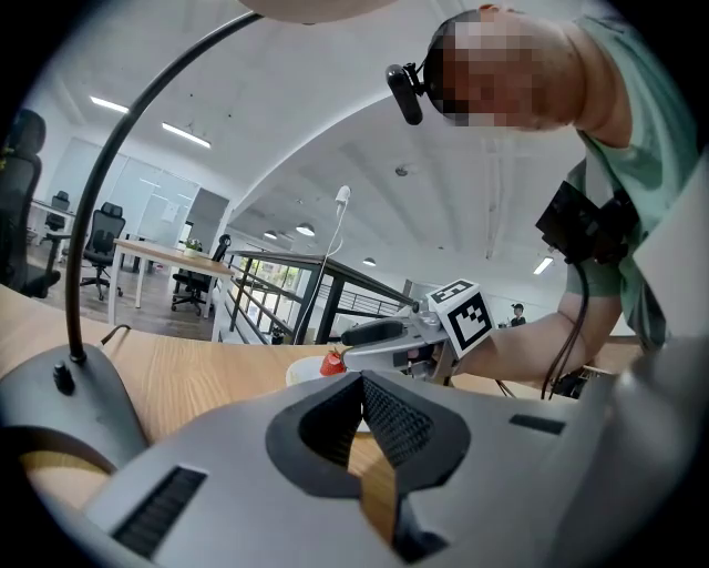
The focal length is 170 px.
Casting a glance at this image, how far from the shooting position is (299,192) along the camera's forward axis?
4.778 m

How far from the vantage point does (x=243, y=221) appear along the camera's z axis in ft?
19.840

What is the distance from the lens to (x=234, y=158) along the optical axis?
2.970 metres

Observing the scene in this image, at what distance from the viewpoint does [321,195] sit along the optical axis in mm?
4780

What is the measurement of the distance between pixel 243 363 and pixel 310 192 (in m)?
5.587

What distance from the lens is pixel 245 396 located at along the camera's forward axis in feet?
0.433

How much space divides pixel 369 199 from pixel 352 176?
0.906 meters

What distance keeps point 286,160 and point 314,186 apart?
123.49 inches

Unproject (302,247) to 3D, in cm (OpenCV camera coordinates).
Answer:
(-262.8, -181.1, 758.9)

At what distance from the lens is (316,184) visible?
429.1 centimetres

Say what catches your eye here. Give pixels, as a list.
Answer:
- strawberry [332, 363]

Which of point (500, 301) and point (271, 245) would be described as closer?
point (500, 301)

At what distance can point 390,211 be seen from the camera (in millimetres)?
4764

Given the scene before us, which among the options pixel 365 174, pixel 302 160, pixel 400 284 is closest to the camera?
pixel 302 160

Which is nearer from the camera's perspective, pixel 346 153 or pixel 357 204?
pixel 346 153

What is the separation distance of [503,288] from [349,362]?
6.613 m

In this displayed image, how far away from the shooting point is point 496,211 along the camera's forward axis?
2749 mm

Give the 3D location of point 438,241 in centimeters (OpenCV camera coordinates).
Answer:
(282.4, -159.7, 551.6)
